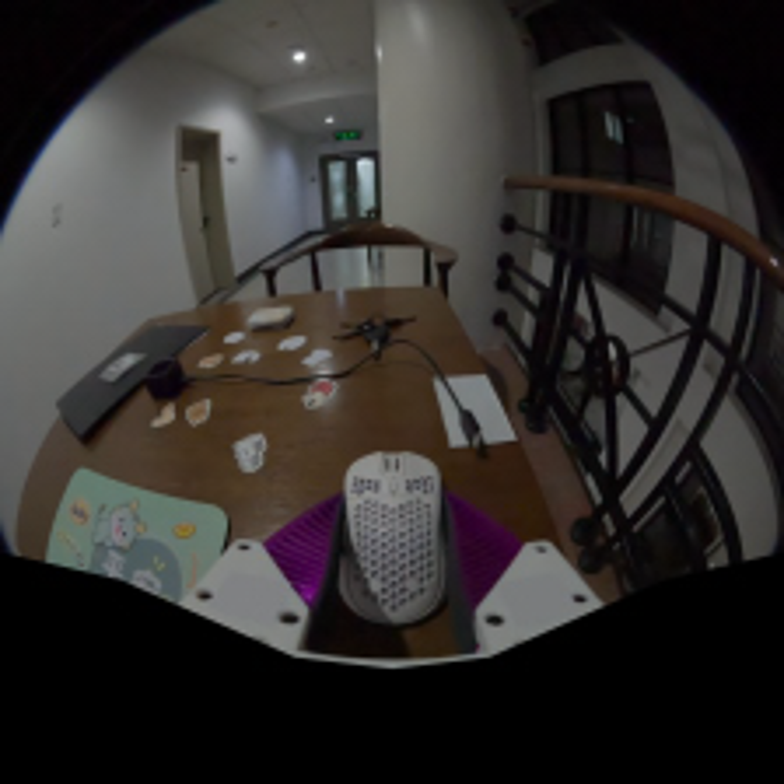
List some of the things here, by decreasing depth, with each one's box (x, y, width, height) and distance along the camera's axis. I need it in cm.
wooden chair: [259, 220, 199, 78]; 113.4 cm
paper sticker: [301, 350, 31, 18]; 36.9 cm
paper sticker: [301, 378, 39, 32]; 31.0 cm
white paper sheet: [434, 374, 84, 74]; 30.3 cm
black cylindrical object: [144, 360, 42, 39]; 30.0 cm
paper sticker: [186, 399, 24, 28]; 28.4 cm
paper sticker: [234, 434, 32, 38]; 24.3 cm

